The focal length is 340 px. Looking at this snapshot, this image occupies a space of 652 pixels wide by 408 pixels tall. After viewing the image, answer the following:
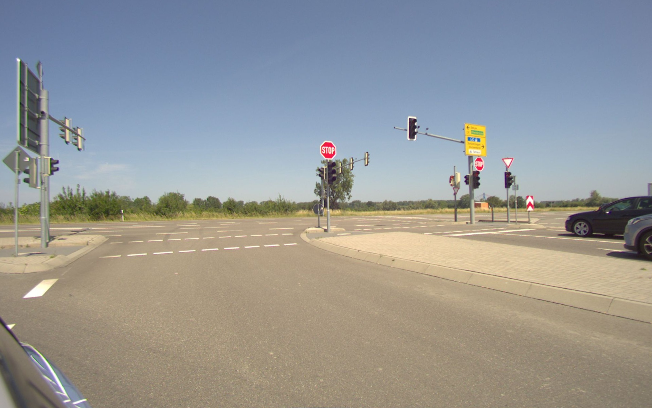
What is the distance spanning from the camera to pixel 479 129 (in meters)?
22.3

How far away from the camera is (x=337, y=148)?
57.0ft

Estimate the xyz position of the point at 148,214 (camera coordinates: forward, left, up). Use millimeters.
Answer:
(36749, 18708, -1245)

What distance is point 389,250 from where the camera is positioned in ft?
29.0

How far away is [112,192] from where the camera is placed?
3476 centimetres

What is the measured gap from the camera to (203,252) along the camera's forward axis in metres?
10.6

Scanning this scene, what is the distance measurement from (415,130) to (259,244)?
12079 mm

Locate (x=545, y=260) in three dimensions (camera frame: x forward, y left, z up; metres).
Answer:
(6.38, -4.23, -1.06)

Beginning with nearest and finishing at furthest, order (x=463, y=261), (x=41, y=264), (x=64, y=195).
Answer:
1. (x=463, y=261)
2. (x=41, y=264)
3. (x=64, y=195)

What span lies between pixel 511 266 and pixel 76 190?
4101 cm

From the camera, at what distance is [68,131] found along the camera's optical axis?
57.9 feet

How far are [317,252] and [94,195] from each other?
3296 centimetres

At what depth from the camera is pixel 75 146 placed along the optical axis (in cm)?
1974

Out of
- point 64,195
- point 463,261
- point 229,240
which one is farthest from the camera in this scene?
point 64,195

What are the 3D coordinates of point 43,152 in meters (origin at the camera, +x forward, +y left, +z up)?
(13.41, 10.99, 1.93)

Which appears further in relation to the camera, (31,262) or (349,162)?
(349,162)

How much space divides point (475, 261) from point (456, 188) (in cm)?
1851

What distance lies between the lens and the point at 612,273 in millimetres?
5234

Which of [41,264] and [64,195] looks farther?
[64,195]

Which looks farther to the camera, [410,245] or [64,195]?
[64,195]

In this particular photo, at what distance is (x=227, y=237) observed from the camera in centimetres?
1488

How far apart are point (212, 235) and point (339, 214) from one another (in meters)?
28.7

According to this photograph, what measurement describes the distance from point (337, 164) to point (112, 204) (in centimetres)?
2375
